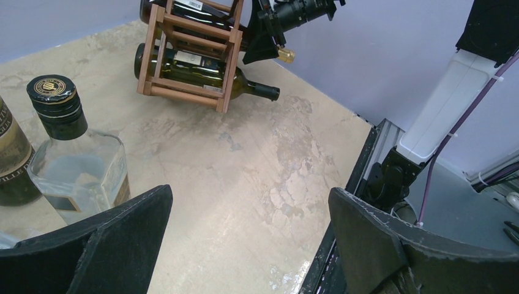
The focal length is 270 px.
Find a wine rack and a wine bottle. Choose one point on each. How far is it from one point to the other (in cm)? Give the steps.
Wine rack: pixel (153, 86), depth ≈ 38.3 cm
Wine bottle: pixel (191, 68), depth ≈ 49.2 cm
Offset across the image ≈ 6.3 cm
Depth offset = 49.2 - 38.3 = 10.9 cm
Total distance = √(offset across the image² + depth offset²) = √(6.3² + 10.9²) = 12.6 cm
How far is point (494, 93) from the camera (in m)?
0.611
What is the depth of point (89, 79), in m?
0.554
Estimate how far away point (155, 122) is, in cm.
53.8
